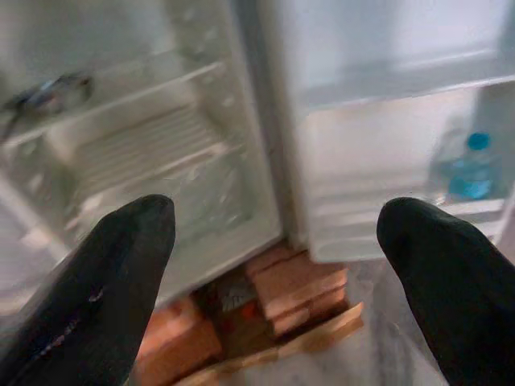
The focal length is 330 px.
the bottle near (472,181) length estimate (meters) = 0.106
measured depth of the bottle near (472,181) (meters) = 0.536
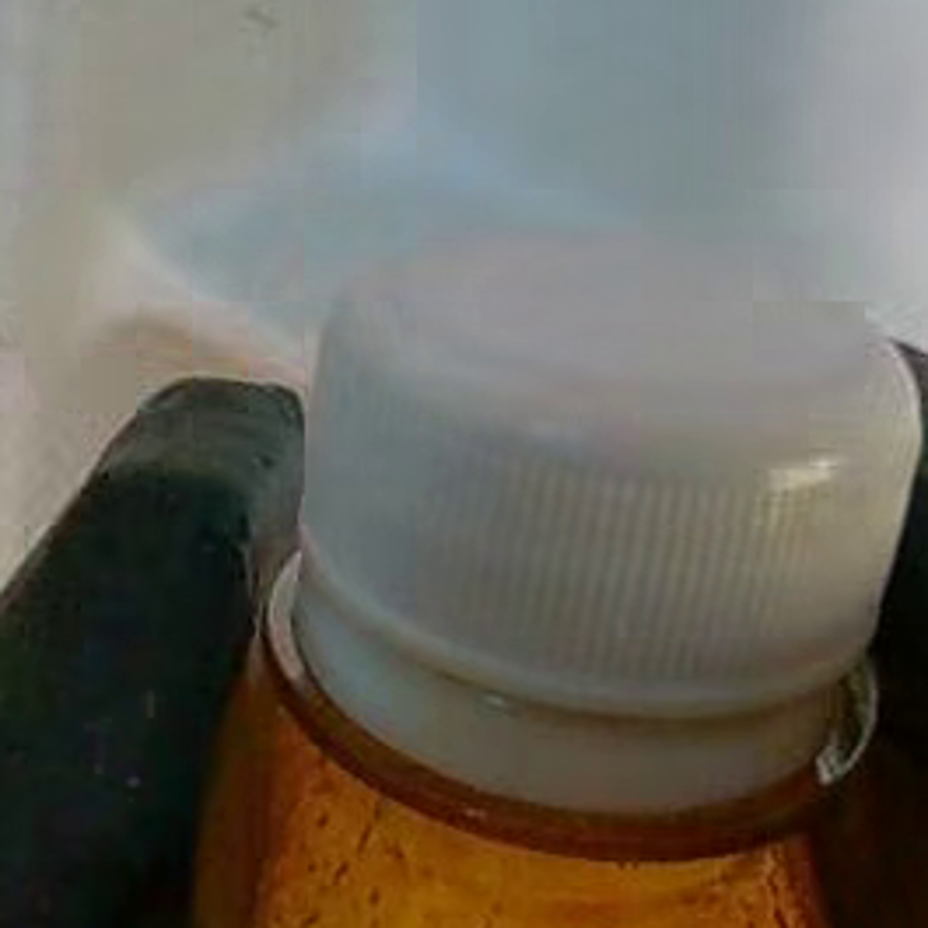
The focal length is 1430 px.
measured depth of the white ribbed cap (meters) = 0.059
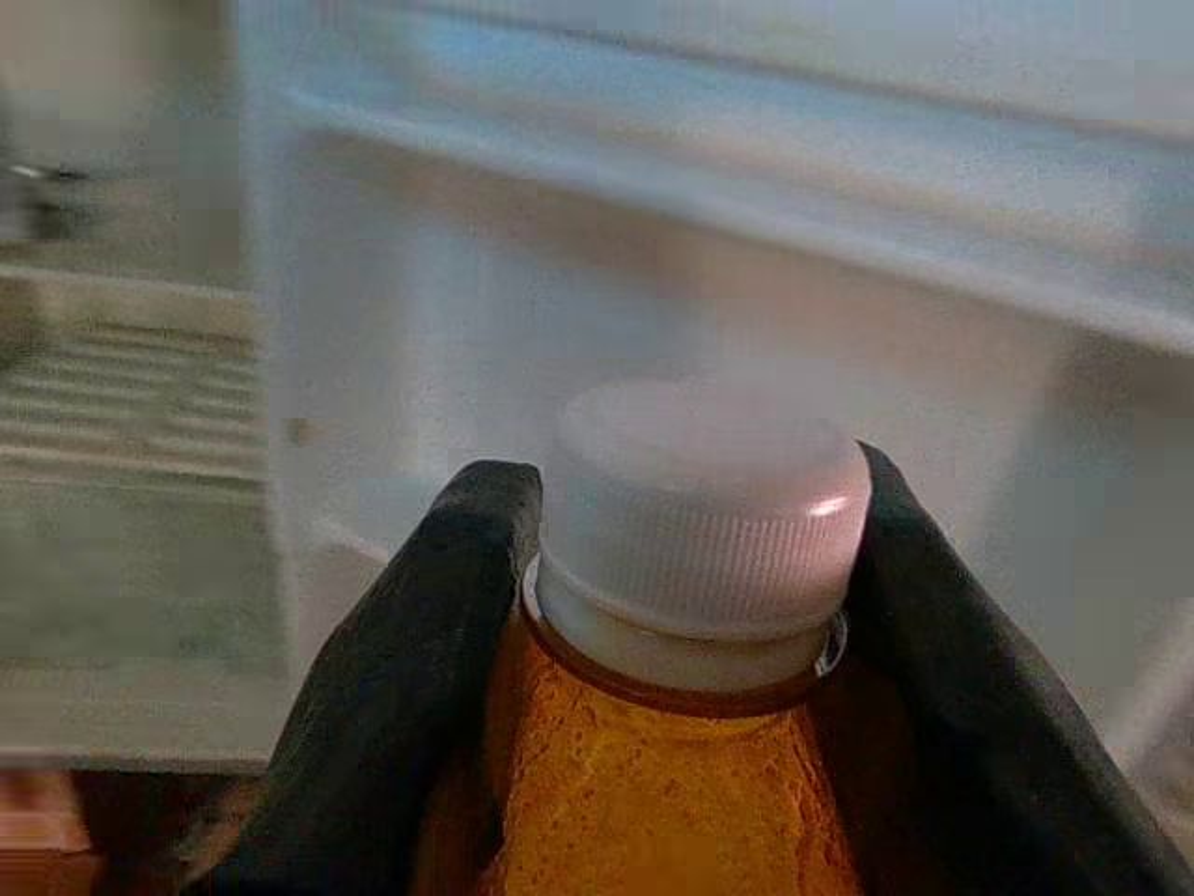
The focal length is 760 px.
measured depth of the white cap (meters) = 0.060
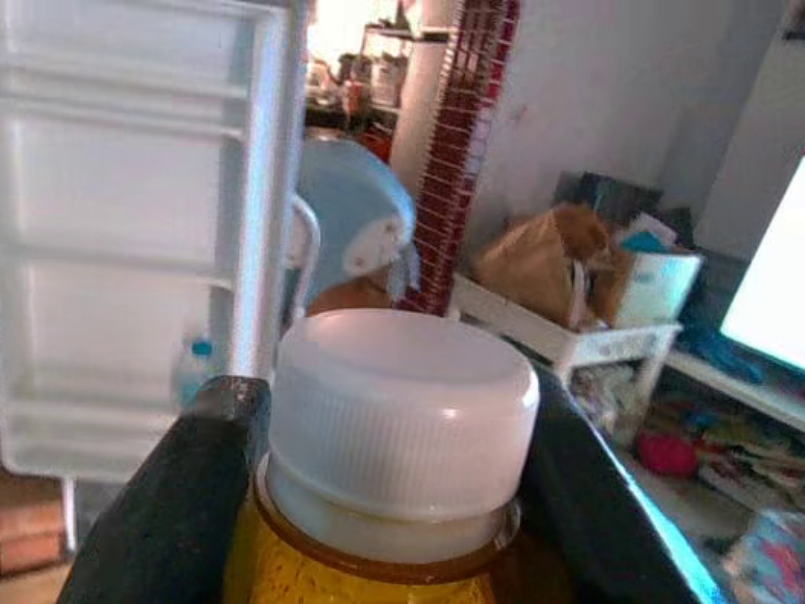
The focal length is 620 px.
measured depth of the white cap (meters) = 0.059
